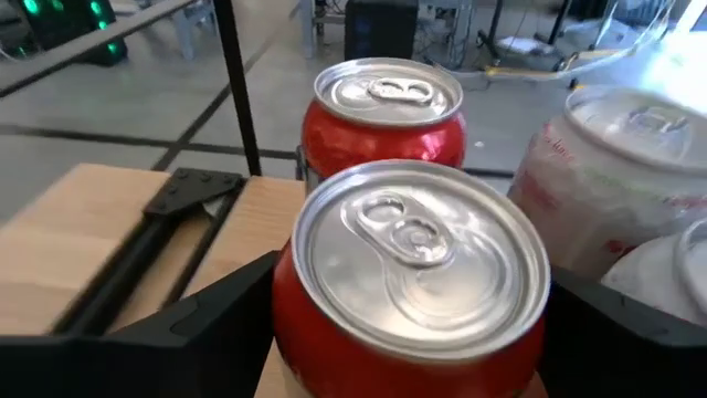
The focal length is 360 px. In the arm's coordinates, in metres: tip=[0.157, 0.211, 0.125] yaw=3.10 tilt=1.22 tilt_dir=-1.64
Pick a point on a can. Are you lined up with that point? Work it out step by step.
Can: pixel (411, 286)
Where the gripper would land, going straight down: (389, 265)
Gap right in the picture ~ 0.000 m
Gap up in the picture ~ -0.027 m
Picture right, in the arm's axes = (cos(yaw), sin(yaw)) = (cos(3.10), sin(3.10)) = (-0.999, 0.042)
Picture up, in the arm's axes = (-sin(yaw), cos(yaw)) = (-0.042, -0.999)
Move = gap right * picture right + gap up * picture up = 0.000 * (-0.999, 0.042) + (-0.027) * (-0.042, -0.999) = (0.001, 0.027) m
Target = tip + move = (0.157, 0.211) + (0.001, 0.027) = (0.158, 0.238) m
Distance to move = sqrt(0.001**2 + 0.027**2) = 0.027 m
Lined up (within 0.02 m)? 0.027 >= 0.02, so no
